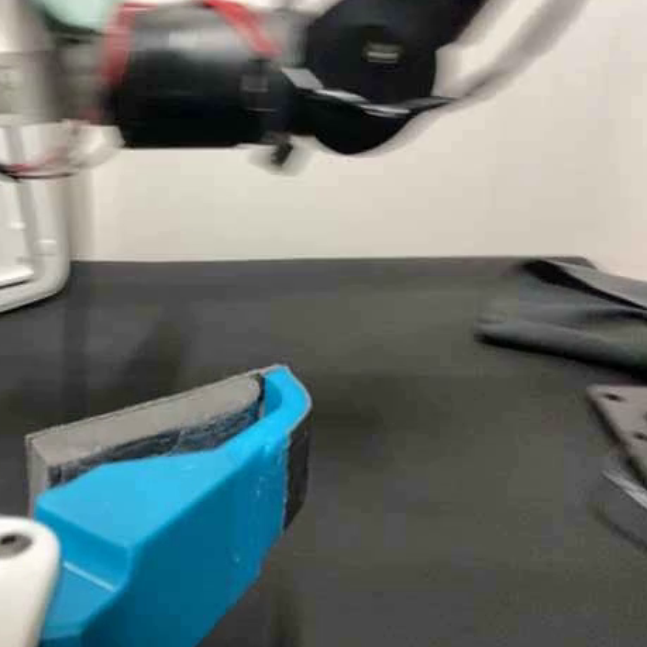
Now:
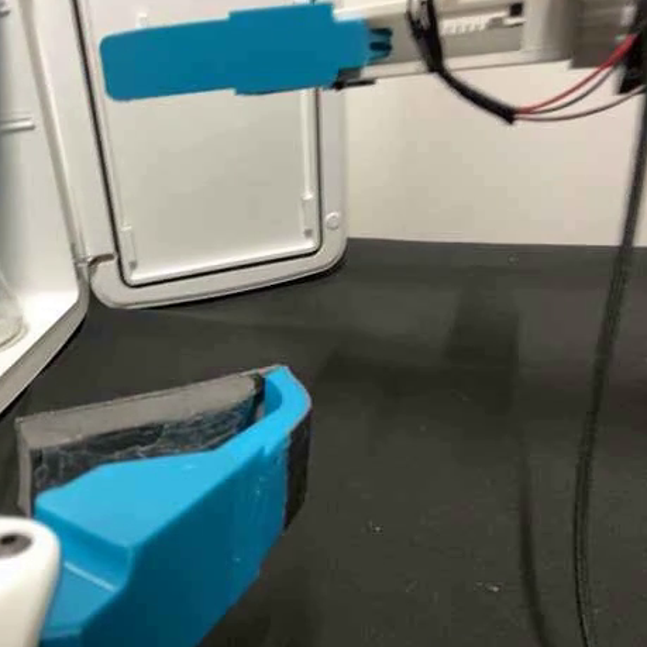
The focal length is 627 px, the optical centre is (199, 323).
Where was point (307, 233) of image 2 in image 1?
[21, 261]
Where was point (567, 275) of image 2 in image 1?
[248, 288]
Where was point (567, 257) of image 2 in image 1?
[254, 271]
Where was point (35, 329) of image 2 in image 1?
out of view
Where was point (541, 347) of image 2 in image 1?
[205, 356]
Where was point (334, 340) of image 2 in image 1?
[29, 367]
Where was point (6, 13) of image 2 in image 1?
out of view
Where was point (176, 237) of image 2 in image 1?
out of view
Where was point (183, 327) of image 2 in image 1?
out of view
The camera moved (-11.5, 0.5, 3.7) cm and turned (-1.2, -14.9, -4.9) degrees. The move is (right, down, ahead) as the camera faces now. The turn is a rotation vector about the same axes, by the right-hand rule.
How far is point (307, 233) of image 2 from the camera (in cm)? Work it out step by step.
In image 1: (21, 261)
Lens distortion: small
Without the rotation = (21, 261) rotated by (1.2, 14.9, 4.9) degrees = (194, 243)
Shift in x = 194 - 307 = -113 px
Pixels from centre = 194 - 199 = -5 px
Depth = (focal length * move right - pixels from centre * move ahead) / shift = (627 * (-11.5) - (-5) * 3.7) / (-113) = (-7210.5 - (-18.5)) / (-113) = -7192 / (-113) = 63.6 cm
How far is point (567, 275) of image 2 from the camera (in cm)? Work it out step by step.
In image 1: (248, 288)
Lens distortion: too large to triangulate
Depth by eye: about 58.5 cm
